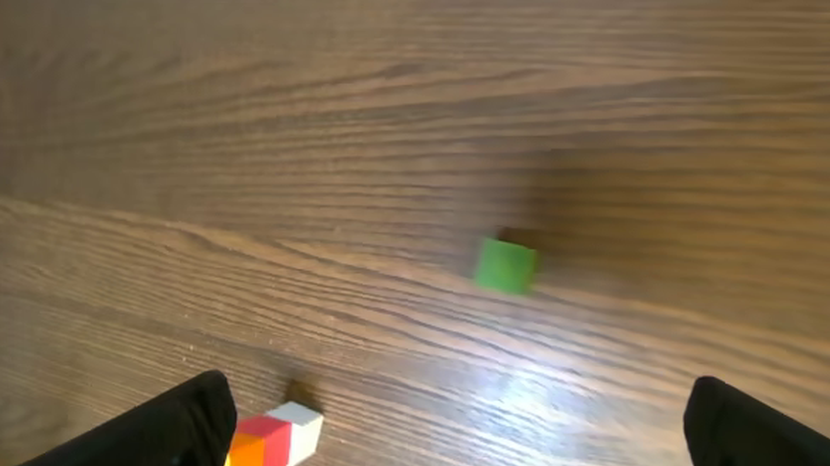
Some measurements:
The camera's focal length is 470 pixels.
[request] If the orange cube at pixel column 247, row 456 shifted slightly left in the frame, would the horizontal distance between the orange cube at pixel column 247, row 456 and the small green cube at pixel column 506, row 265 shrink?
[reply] no
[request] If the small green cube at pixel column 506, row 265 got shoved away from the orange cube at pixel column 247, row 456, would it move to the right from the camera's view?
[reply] yes
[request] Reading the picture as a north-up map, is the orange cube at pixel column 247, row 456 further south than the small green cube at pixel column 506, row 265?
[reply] yes
